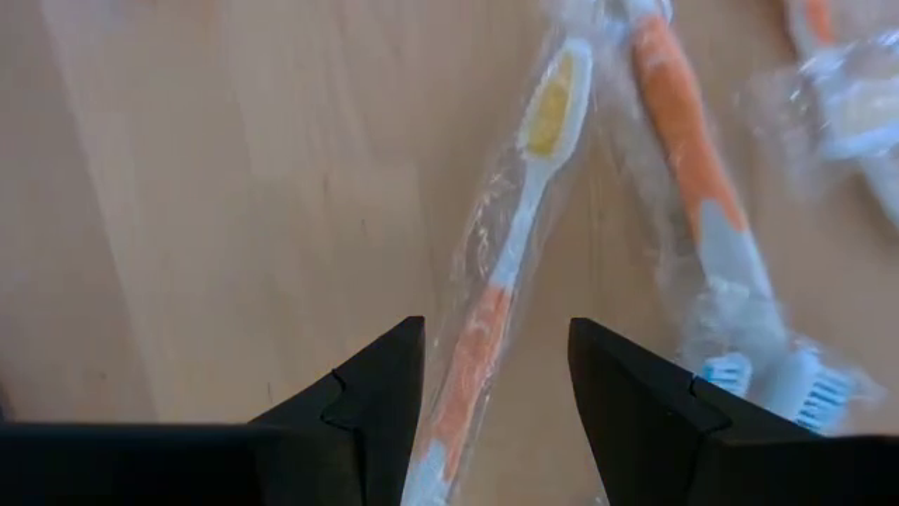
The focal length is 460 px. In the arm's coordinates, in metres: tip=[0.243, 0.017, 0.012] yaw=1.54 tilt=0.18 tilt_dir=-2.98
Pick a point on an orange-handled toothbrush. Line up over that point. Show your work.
Orange-handled toothbrush: pixel (490, 294)
Going straight down, the gripper lands at: (491, 310)
Gap right in the picture ≈ 0.000 m
Gap up in the picture ≈ 0.005 m
Picture right, in the arm's axes = (cos(yaw), sin(yaw)) = (cos(1.54), sin(1.54)) = (0.031, 1.000)
Picture up, in the arm's axes = (-sin(yaw), cos(yaw)) = (-1.000, 0.031)
Move = gap right · picture right + gap up · picture up = 0.000 · (0.031, 1.000) + 0.005 · (-1.000, 0.031) = (-0.005, 0.000) m
Target = tip + move = (0.243, 0.017) + (-0.005, 0.000) = (0.238, 0.017) m
Length of the move = √((-0.005)² + 0.000²) = 0.005 m
Already lined up (within 0.02 m)? 0.005 < 0.02, so yes
